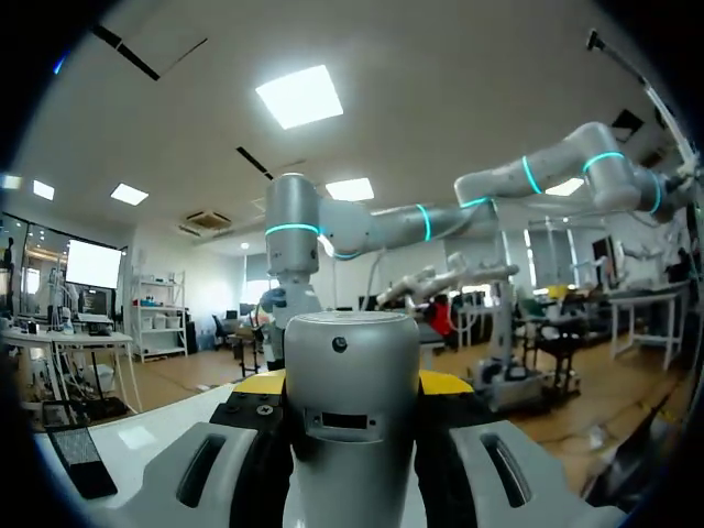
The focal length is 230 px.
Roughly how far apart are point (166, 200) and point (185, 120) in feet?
6.185

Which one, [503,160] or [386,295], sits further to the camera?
[503,160]

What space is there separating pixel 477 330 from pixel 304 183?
484.1cm

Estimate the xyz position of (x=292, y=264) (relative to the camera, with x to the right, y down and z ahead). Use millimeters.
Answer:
(-108, -12, 374)

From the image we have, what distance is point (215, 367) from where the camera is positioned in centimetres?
311.0

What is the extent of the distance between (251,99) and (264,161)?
3.145 ft

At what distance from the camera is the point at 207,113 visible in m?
1.393

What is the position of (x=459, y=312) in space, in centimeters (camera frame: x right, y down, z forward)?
(208.3, 83.7, 440.7)

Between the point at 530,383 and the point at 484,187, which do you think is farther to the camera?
the point at 530,383

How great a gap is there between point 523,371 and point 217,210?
180.68 inches

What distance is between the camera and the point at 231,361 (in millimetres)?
3695

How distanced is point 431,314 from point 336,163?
306.4 centimetres

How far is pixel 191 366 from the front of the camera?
295.8 cm

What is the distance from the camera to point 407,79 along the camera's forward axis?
135.8 cm

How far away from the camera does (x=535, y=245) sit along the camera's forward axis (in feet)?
13.493

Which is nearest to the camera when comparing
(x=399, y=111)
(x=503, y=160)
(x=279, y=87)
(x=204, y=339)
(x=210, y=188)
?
(x=279, y=87)

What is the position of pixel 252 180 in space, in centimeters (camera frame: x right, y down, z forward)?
(-138.2, -120.2, 268.5)

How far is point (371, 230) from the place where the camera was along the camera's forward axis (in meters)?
0.463

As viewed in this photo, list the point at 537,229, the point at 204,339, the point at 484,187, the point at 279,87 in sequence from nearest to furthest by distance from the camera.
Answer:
the point at 484,187 < the point at 279,87 < the point at 537,229 < the point at 204,339

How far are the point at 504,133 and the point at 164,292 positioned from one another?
626.9cm

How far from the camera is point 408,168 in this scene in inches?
108.10

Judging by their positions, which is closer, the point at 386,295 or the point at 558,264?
the point at 386,295

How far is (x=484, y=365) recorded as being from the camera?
188.5cm
